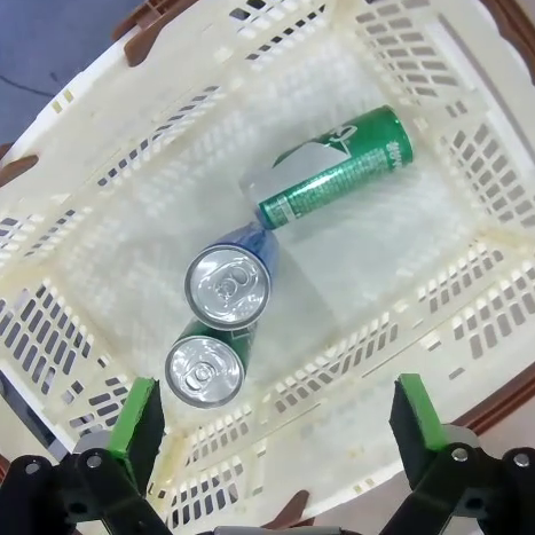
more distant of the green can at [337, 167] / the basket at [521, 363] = green can
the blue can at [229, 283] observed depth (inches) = 9.4
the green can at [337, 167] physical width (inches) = 1.8
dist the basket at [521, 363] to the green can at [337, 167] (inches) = 7.4
